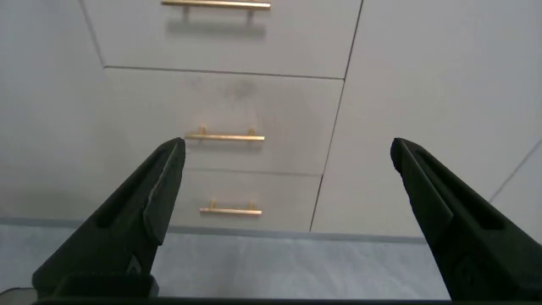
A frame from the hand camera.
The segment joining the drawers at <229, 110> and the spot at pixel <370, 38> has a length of 0.254 meters.
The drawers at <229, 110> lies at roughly 0.497 meters from the camera.
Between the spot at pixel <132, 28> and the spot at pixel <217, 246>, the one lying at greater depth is the spot at pixel <217, 246>.
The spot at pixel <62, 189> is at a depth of 0.659 meters.
